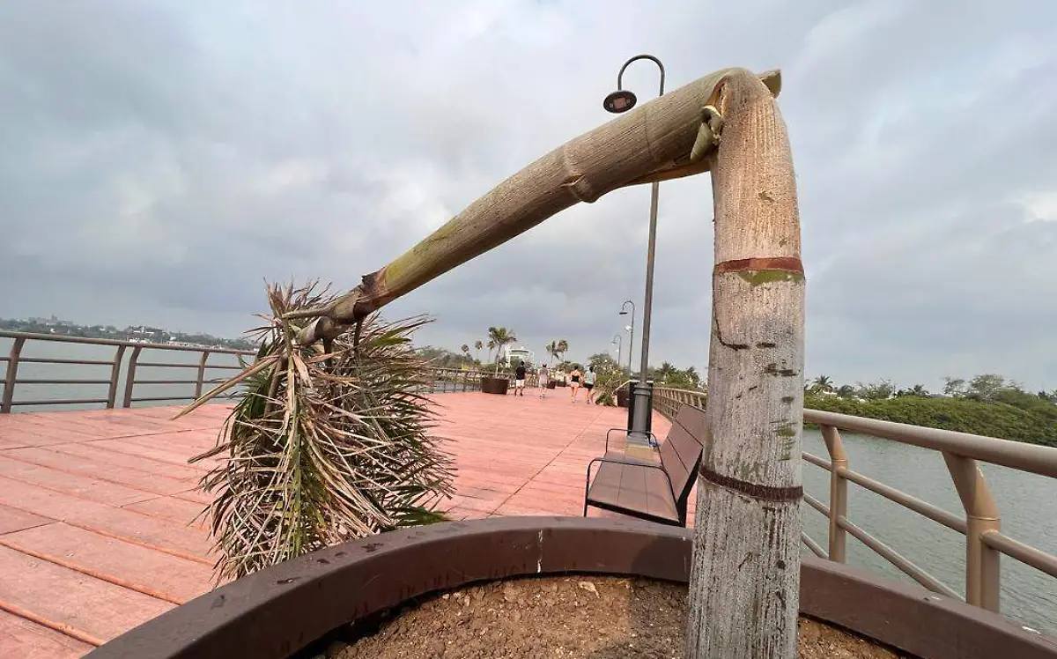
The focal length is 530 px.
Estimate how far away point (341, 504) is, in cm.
173.4
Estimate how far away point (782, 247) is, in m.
1.12
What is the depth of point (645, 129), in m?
1.28
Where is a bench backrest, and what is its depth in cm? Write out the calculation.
Pixel: (683, 451)
Edge pixels: (681, 507), (689, 405)
Apparent size = sqrt((689 - 681)^2 + (507 - 405)^2) = 102 px
Real size: about 64.0 cm
Distance = focal length * real size / apparent size = 530 * 64.0 / 102 = 332.5 cm
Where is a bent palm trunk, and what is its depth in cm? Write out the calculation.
Pixel: (546, 193)
Edge pixels: (301, 336), (775, 74)
Apparent size = sqrt((775 - 301)^2 + (336 - 74)^2) = 542 px
Real size: about 139.3 cm
Distance = focal length * real size / apparent size = 530 * 139.3 / 542 = 136.2 cm
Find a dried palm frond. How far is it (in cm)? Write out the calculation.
Pixel: (323, 442)
Edge pixels: (231, 578), (412, 317)
Apparent size = sqrt((412 - 231)^2 + (578 - 317)^2) = 318 px
Real size: about 110.4 cm
Distance = focal length * real size / apparent size = 530 * 110.4 / 318 = 184.0 cm
